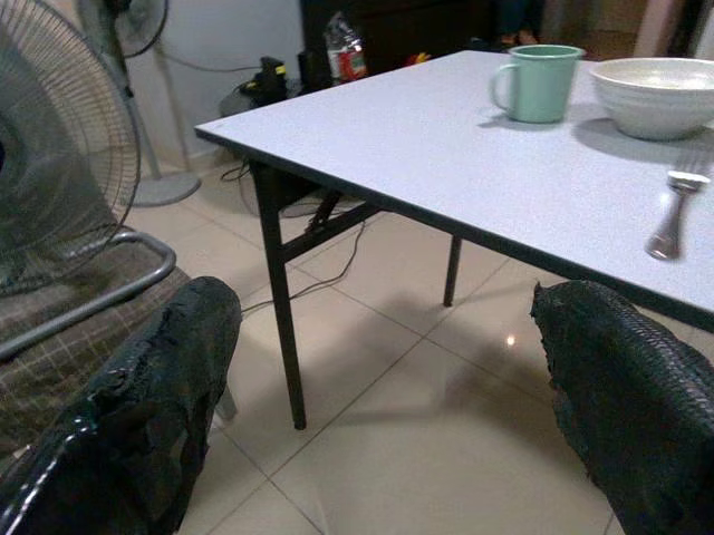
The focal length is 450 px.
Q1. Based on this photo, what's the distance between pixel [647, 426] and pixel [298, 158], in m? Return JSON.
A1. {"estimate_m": 0.475}

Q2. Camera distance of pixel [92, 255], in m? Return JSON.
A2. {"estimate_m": 0.793}

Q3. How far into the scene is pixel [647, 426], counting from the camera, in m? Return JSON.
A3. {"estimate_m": 0.065}

